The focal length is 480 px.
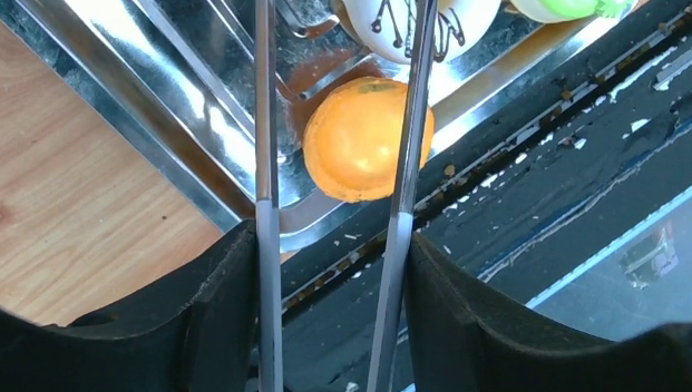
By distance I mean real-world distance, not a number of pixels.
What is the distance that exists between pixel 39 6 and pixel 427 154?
0.173 meters

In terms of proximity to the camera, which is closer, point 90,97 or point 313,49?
point 90,97

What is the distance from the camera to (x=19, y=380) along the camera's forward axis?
0.129 feet

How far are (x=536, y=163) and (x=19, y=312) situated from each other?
0.973ft

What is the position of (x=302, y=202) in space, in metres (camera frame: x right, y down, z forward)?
(-0.023, 0.003, 0.253)

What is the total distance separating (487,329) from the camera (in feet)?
0.236

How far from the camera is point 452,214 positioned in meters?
0.296

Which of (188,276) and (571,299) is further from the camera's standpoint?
(571,299)

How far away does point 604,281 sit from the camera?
0.373 metres

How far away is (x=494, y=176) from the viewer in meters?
0.292

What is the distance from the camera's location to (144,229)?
23.5 centimetres

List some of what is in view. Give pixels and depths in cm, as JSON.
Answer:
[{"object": "orange pastry", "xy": [360, 141], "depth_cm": 21.3}, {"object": "steel tray", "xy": [133, 37], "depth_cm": 19.0}]

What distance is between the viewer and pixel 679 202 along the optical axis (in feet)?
1.160

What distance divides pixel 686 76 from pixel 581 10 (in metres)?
0.139

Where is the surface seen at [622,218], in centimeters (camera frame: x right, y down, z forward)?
(19.5, 1.6, 34.2)

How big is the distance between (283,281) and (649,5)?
27.4cm

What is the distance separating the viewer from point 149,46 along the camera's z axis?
193mm

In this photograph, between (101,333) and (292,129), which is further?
(292,129)
